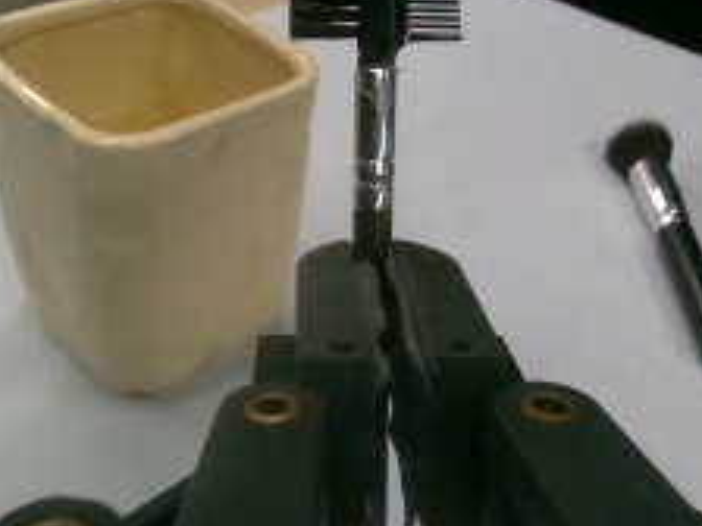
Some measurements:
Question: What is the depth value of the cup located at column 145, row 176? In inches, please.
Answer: Roughly 6.5 inches from the viewpoint.

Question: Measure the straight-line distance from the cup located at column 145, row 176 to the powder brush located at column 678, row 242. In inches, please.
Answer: Roughly 10.3 inches in a straight line.

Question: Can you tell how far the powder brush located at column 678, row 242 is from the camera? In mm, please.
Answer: The camera is 328 millimetres from the powder brush located at column 678, row 242.

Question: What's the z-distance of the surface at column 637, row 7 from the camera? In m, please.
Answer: Roughly 0.935 metres.

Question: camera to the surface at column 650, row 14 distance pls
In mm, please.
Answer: The surface at column 650, row 14 sits about 927 millimetres away.

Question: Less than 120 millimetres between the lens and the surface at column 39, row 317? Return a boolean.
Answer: False

